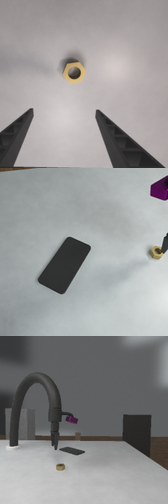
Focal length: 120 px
> Depth comparison between the nut @ column 75, row 77 and point column 157, row 123: which is farther?
Point column 157, row 123.
> Point column 143, row 126 vs point column 1, row 3, which is nearer the lens?
Point column 1, row 3, it seems.
> What's the spatial distance between point column 157, row 123 and the nut @ column 75, row 77?
Best guess: 196 mm.
> Which one is deeper in the image, point column 108, row 110 or point column 127, row 19?
Point column 108, row 110 sits farther back.
> Tell me how far into the scene point column 93, row 156 sits, measured from the camera.
Roughly 274 mm.
> Could you tell me how far apart point column 108, row 110 and point column 143, row 126 really are?
About 86 mm apart.
> What distance separates point column 68, row 92 from the camera?
About 207 mm from the camera.
